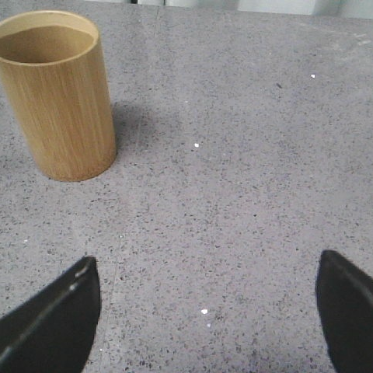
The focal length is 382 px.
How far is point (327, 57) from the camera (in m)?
0.54
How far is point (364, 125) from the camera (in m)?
0.45
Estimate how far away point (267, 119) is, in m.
0.44
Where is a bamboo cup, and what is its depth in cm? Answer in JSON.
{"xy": [53, 93], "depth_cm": 28.3}
